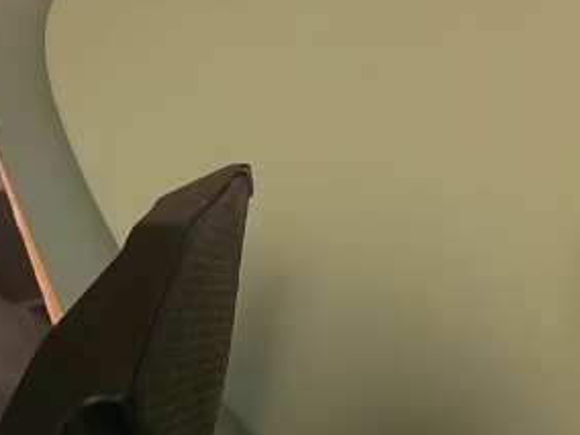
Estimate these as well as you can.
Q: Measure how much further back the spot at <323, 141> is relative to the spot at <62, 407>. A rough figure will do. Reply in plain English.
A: The spot at <323, 141> sits deeper in the scene than the spot at <62, 407>, by 6 in.
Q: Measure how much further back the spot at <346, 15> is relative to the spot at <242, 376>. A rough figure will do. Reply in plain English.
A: The spot at <346, 15> sits deeper in the scene than the spot at <242, 376>, by 3 in.
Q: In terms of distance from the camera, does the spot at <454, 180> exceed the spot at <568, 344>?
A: yes
